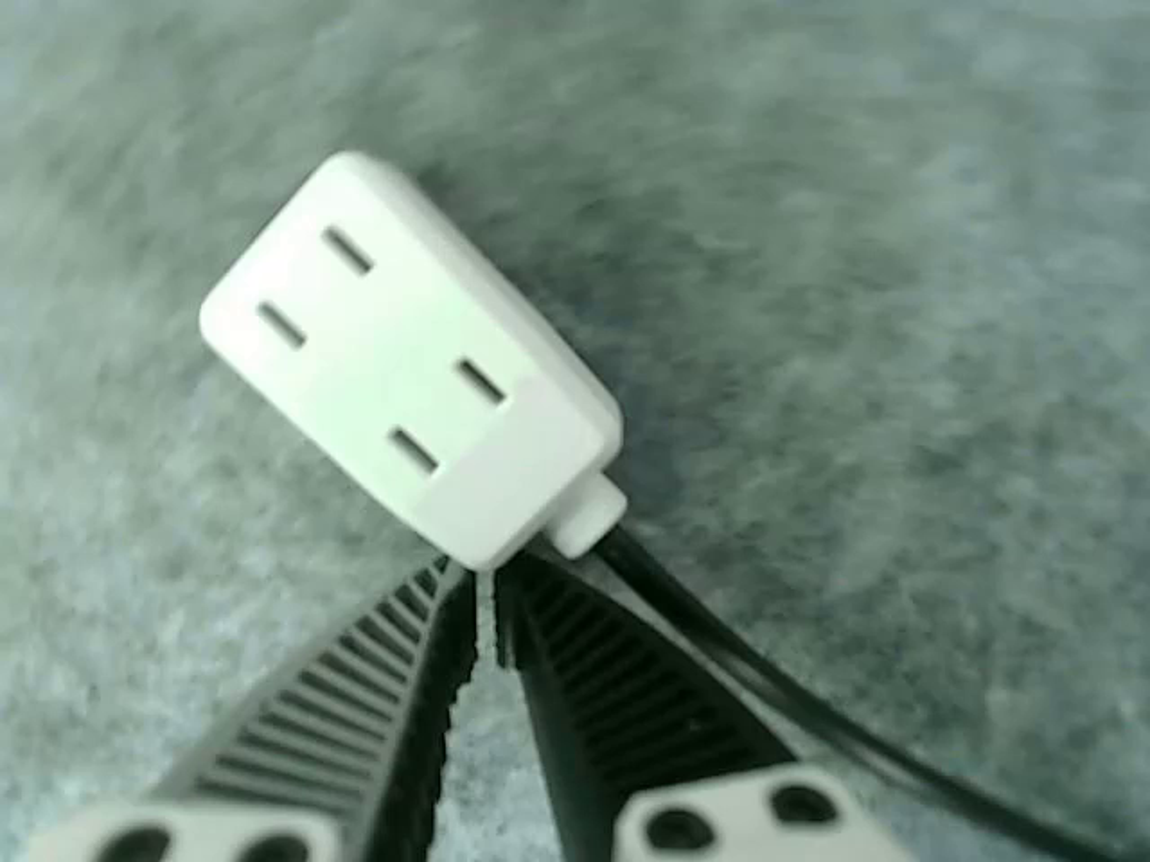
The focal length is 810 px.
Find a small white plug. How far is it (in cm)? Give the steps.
Location: (369, 322)
Endpoints: (270, 225), (598, 536)
Size in the image = √((598 - 270)² + (536 - 225)²) = 452 px
Physical size ≈ 5.4 cm
Depth = focal length · physical size / size in the image = 810 · 5.4 / 452 = 9.7 cm
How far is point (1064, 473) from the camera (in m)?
0.106
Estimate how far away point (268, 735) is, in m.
0.087
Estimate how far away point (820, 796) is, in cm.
7.4
